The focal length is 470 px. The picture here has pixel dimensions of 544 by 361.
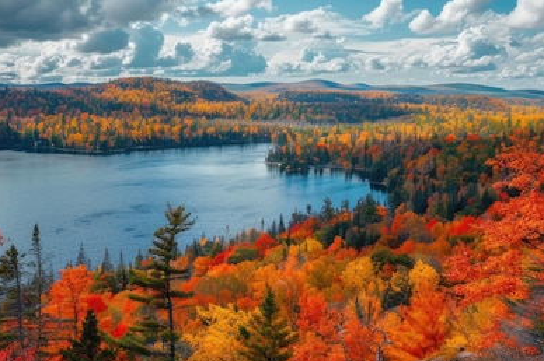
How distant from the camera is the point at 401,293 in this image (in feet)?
158

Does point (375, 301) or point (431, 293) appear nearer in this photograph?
point (431, 293)

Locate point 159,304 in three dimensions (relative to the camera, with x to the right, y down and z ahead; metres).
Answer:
(-4.93, 5.43, 20.38)

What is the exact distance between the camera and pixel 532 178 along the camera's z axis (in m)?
17.7

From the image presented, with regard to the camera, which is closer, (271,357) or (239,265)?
(271,357)

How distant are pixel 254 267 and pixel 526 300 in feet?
172

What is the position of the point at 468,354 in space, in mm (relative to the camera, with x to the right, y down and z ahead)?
(6042, 5388, 14700)

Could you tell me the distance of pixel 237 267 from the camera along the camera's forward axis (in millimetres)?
66591

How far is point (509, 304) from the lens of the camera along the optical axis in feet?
55.5

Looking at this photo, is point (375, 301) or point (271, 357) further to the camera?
point (375, 301)

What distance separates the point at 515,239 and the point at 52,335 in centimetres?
3262

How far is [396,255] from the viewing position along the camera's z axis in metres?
64.5

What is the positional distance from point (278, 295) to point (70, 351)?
108 feet

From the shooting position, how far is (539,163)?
18.0 meters

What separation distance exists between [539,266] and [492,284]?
2034 millimetres

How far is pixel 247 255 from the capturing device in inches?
2956

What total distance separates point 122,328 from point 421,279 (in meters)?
28.1

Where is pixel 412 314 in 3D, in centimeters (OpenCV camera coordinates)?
(907, 869, 3081)

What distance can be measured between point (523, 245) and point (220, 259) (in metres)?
63.9

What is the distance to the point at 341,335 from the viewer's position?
27037 millimetres

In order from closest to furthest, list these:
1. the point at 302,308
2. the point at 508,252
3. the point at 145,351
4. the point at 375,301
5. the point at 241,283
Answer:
the point at 508,252, the point at 145,351, the point at 375,301, the point at 302,308, the point at 241,283

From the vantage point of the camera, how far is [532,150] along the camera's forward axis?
61.2 ft

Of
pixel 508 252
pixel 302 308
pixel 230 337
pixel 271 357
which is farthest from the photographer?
pixel 302 308
